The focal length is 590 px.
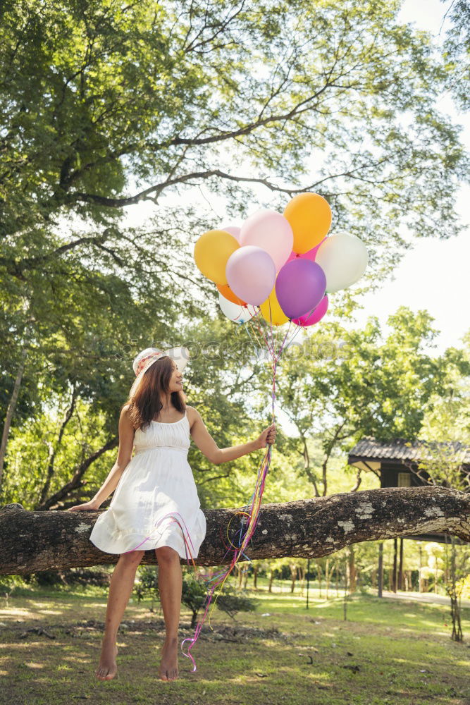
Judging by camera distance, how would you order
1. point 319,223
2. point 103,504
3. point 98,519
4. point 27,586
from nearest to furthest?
point 98,519, point 319,223, point 103,504, point 27,586

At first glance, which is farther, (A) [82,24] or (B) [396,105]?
(B) [396,105]

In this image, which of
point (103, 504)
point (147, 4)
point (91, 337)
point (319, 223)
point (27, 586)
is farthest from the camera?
point (27, 586)

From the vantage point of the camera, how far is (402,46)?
989 centimetres

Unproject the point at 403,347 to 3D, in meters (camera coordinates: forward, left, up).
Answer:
(24.92, -7.08, 0.19)

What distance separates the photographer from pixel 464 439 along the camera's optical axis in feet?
47.7

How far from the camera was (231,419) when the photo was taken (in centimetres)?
1409

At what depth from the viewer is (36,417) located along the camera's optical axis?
13.8 metres

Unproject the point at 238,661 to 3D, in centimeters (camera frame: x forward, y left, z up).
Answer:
(859, -5, -448)

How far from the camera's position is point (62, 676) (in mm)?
6969

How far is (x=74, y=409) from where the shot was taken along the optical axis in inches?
609

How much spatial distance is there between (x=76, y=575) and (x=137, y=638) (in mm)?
9380

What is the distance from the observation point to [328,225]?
4.46 metres

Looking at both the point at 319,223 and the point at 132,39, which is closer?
the point at 319,223

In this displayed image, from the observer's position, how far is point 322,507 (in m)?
4.15

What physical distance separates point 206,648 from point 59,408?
335 inches

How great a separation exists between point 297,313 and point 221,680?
5469 millimetres

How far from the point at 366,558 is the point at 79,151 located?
66.4 feet

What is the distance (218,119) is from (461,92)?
171 inches

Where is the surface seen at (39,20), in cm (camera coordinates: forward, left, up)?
(784, 258, 440)

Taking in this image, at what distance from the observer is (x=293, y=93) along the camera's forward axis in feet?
34.9

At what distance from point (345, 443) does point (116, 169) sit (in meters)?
17.8

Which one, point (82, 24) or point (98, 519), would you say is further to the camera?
point (82, 24)
